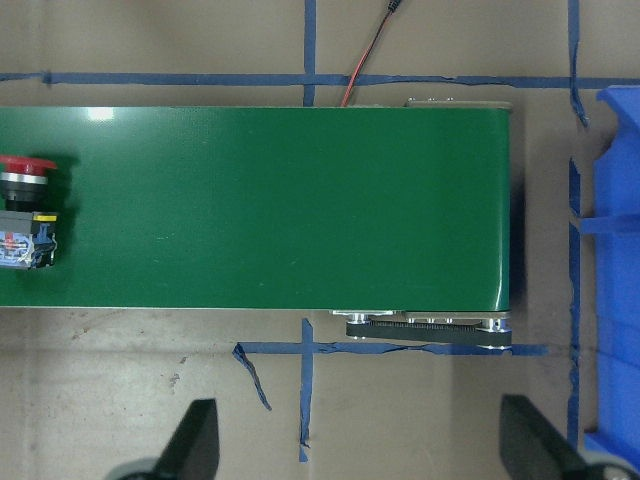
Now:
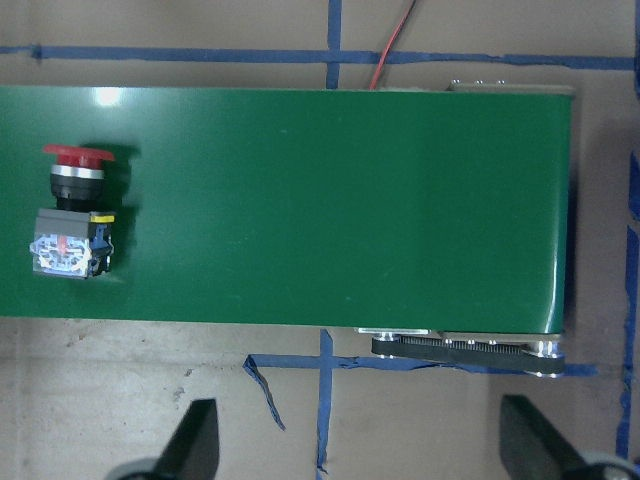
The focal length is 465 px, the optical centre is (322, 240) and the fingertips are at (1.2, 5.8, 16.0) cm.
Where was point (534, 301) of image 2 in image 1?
[483, 283]
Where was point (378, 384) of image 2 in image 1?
[354, 366]
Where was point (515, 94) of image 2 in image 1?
[460, 109]
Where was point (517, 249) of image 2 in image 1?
[467, 239]
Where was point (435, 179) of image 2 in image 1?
[393, 181]
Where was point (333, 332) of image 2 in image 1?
[313, 321]
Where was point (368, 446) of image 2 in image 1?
[346, 423]
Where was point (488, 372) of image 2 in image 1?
[452, 353]
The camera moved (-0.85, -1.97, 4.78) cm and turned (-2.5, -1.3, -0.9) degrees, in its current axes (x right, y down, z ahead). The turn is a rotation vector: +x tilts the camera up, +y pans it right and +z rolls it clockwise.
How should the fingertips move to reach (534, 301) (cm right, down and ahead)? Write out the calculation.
In image 1: (483, 283)
Lens distortion: small
Without the rotation = (483, 283) rotated by (2.5, 1.3, 0.9) degrees = (494, 265)
Disparity in x = 494 - 534 = -40 px
Pixels from centre = 494 - 322 = 172 px
Depth = (focal length × move right - pixels from centre × move ahead) / disparity = (465 × (-0.85) - 172 × 4.78) / (-40) = (-395.25 - 822.16) / (-40) = -1217.41 / (-40) = 30.4 cm
Right of the camera = (x - centre x) × depth / focal length = (534 - 322) × 30.4 / 465 = 13.9 cm
Down from the camera = (y - centre y) × depth / focal length = (301 - 240) × 30.4 / 465 = 4.0 cm
From the fingertips = (right, down, depth) - fingertips = (13.9, 4.0, 30.4) - (1.2, 5.8, 16.0) = (12.7, -1.8, 14.4) cm
Would the fingertips close on that exact spot? no
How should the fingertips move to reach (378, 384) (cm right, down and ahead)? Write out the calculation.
In image 1: (354, 366)
Lens distortion: small
Without the rotation = (354, 366) rotated by (2.5, 1.3, 0.9) degrees = (362, 345)
Disparity in y = 345 - 384 = -39 px
Pixels from centre = 345 - 240 = 105 px
Depth = (focal length × move down - pixels from centre × move ahead) / disparity = (465 × (-1.97) - 105 × 4.78) / (-39) = (-916.05 - 501.9) / (-39) = -1417.95 / (-39) = 36.4 cm
Right of the camera = (x - centre x) × depth / focal length = (378 - 322) × 36.4 / 465 = 4.4 cm
Down from the camera = (y - centre y) × depth / focal length = (384 - 240) × 36.4 / 465 = 11.3 cm
From the fingertips = (right, down, depth) - fingertips = (4.4, 11.3, 36.4) - (1.2, 5.8, 16.0) = (3.2, 5.5, 20.4) cm
Would the fingertips close on that exact spot? no
